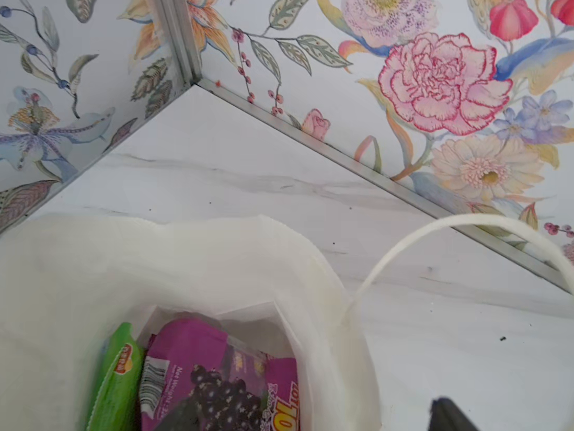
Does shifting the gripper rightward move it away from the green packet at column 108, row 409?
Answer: yes
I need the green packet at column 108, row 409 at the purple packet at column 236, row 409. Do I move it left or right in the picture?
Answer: right
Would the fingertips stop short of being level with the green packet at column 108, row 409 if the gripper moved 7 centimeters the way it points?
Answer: yes
